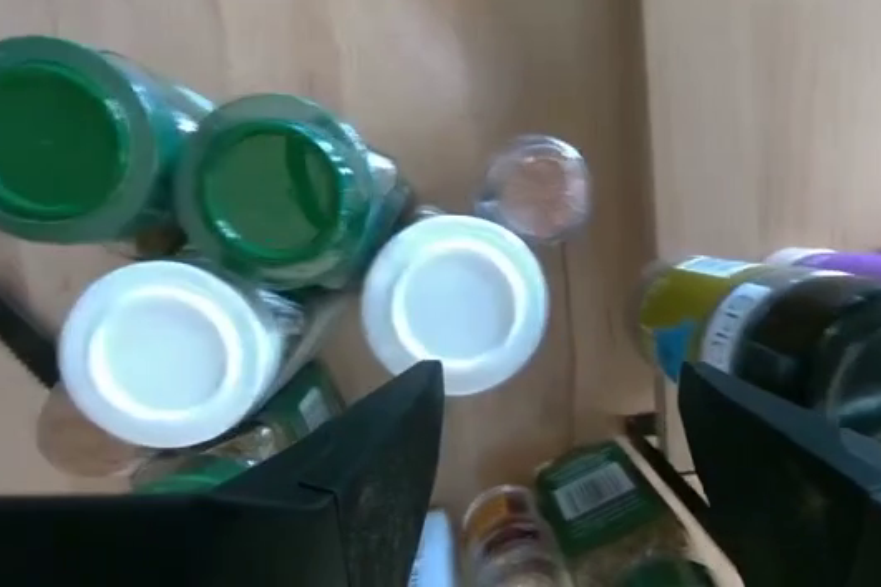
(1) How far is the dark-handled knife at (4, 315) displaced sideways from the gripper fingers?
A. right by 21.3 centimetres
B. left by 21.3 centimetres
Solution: B. left by 21.3 centimetres
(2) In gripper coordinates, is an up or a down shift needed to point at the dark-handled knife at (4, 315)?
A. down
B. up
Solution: A. down
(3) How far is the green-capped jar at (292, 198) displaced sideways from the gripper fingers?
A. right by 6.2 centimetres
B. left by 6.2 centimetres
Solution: B. left by 6.2 centimetres
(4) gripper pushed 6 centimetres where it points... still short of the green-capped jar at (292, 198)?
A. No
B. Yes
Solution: A. No
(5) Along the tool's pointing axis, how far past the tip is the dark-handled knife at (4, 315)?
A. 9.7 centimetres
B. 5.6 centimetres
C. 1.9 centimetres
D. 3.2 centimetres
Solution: A. 9.7 centimetres
